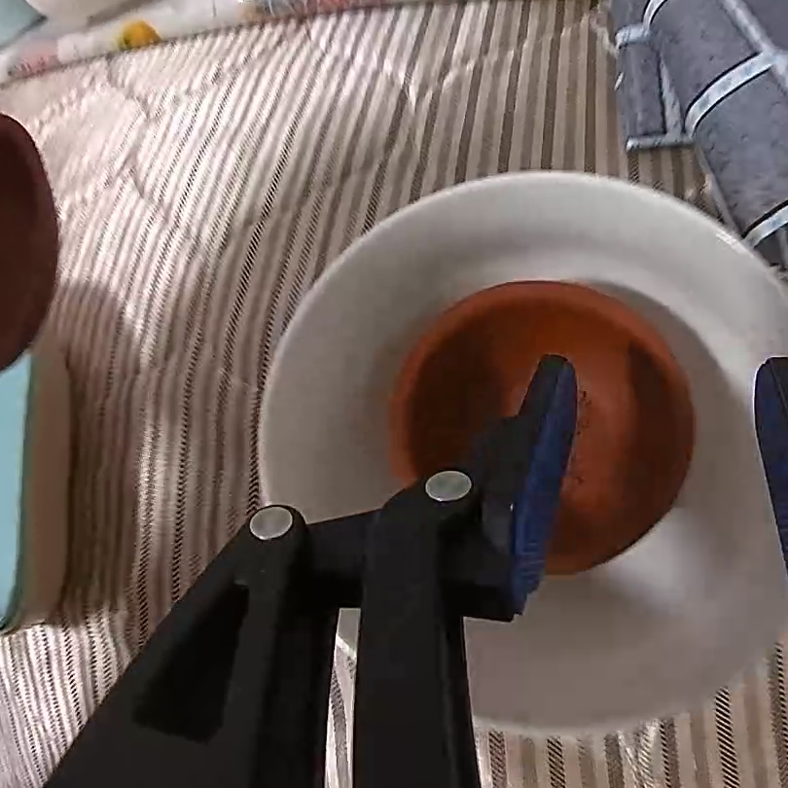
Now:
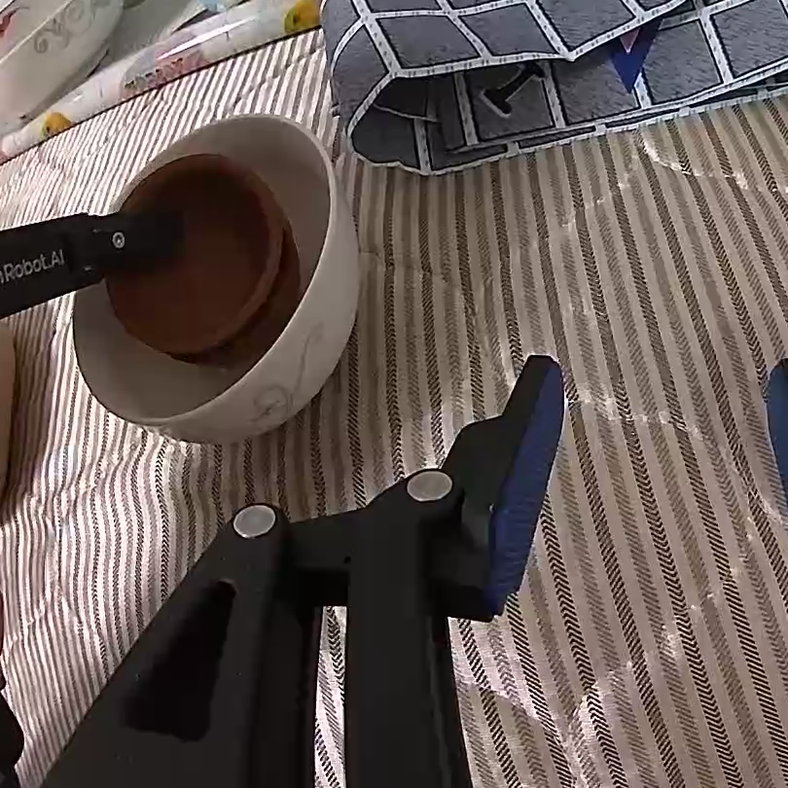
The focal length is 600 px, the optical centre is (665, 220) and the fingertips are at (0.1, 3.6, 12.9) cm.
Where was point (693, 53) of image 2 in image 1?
out of view
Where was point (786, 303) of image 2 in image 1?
out of view
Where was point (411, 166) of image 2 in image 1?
[777, 266]
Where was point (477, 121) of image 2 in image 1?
out of view
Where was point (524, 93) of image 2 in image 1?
out of view
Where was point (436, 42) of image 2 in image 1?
out of view
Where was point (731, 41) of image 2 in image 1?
out of view
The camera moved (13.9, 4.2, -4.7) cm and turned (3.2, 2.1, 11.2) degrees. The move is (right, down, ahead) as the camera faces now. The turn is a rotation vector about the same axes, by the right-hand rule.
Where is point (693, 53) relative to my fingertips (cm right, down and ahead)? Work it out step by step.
Match in image 1: out of view, so can't triangulate
Estimated depth: about 26.9 cm
Right of the camera: about 1.3 cm
Down from the camera: about -7.7 cm
Offset = (right, down, depth) - fingertips = (1.3, -7.7, 26.9) - (0.1, 3.6, 12.9) = (1.2, -11.3, 14.0) cm
Between the fingers? no
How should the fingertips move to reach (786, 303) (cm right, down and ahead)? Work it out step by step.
Match in image 1: out of view, so can't triangulate
Estimated depth: about 21.1 cm
Right of the camera = (x - centre x) * depth / focal length = (786 - 665) * 21.1 / 600 = 4.3 cm
Down from the camera = (y - centre y) * depth / focal length = (303 - 220) * 21.1 / 600 = 2.9 cm
Offset = (right, down, depth) - fingertips = (4.3, 2.9, 21.1) - (0.1, 3.6, 12.9) = (4.2, -0.7, 8.2) cm
Between the fingers? no
